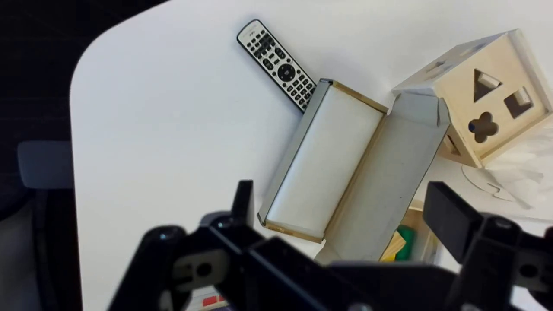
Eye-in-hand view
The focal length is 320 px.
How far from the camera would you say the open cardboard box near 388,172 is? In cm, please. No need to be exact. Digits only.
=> 50
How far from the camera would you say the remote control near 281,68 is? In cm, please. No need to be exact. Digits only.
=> 54
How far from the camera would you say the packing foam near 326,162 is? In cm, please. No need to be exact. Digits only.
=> 54
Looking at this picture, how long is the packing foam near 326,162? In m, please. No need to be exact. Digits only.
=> 0.25
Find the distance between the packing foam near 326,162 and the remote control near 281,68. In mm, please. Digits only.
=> 176
